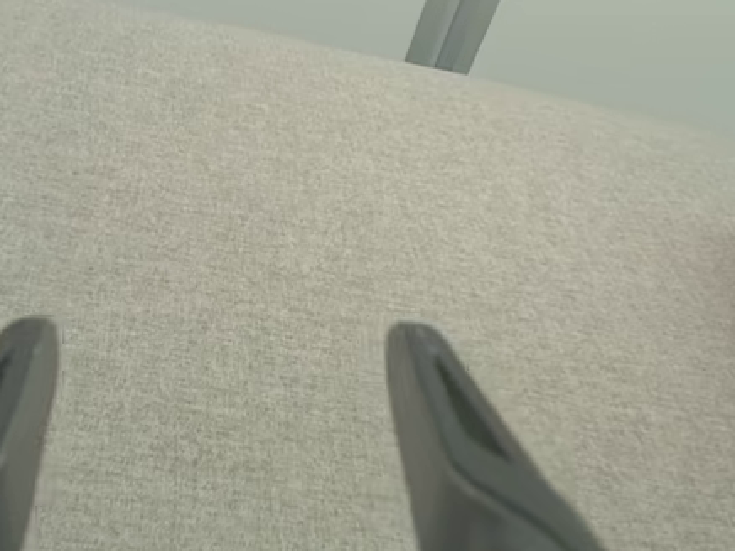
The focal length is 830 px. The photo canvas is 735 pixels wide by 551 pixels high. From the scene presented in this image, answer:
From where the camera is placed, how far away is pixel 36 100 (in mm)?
319

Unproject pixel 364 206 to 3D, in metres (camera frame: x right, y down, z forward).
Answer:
(-0.002, -0.027, 0.326)

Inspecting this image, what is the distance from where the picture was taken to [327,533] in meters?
0.210

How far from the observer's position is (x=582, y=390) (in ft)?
0.921

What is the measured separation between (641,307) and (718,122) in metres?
0.678

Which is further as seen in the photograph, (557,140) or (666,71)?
(666,71)

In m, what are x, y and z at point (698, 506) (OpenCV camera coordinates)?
(0.095, 0.068, 0.259)

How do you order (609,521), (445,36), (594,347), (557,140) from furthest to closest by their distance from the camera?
1. (445,36)
2. (557,140)
3. (594,347)
4. (609,521)

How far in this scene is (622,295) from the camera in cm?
33.1

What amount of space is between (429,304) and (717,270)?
0.147m

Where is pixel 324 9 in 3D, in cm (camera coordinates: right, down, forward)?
(-4.2, -25.0, 78.6)

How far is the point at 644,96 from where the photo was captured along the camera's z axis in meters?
0.903

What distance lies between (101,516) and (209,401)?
0.155 ft

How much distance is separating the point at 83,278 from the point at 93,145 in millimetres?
78

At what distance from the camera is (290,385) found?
241 mm

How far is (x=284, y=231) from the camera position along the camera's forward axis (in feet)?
0.975

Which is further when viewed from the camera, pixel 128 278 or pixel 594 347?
pixel 594 347

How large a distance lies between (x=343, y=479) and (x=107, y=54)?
248 millimetres

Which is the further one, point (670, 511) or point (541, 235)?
point (541, 235)

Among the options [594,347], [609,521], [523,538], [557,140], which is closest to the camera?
[523,538]

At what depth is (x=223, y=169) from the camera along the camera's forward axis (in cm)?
31.8

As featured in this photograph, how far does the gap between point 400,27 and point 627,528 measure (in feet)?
2.123

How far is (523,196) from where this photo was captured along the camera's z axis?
373 millimetres
